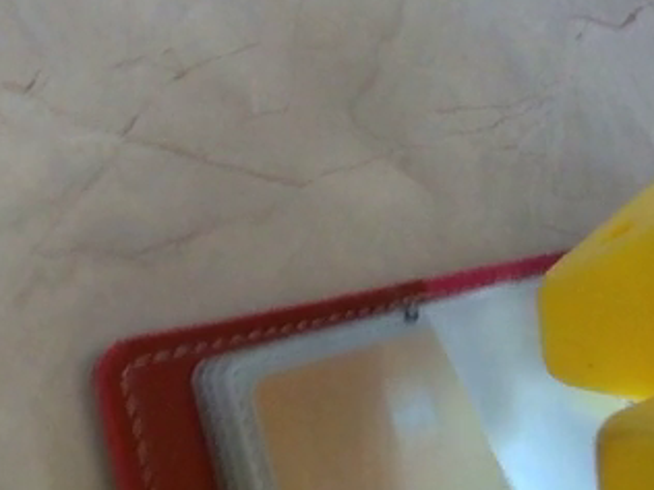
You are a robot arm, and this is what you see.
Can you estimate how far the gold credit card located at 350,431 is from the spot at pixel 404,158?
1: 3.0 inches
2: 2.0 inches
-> 2
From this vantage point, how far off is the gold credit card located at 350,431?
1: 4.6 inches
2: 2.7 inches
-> 1
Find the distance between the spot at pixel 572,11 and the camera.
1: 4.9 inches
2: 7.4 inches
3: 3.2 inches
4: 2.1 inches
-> 2
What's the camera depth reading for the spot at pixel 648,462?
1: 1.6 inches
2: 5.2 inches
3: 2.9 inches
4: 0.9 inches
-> 3
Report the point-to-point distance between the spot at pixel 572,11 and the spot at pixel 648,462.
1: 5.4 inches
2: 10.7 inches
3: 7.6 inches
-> 1
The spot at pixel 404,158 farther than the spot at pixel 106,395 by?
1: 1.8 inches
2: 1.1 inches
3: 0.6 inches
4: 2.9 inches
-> 1
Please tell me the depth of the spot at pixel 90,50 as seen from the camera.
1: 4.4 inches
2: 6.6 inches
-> 1
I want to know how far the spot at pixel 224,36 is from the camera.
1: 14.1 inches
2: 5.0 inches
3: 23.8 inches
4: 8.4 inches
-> 2
